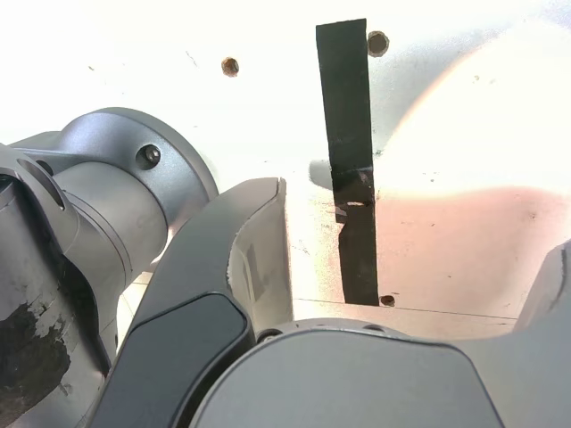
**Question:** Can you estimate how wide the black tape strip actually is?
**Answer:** 1.9 cm

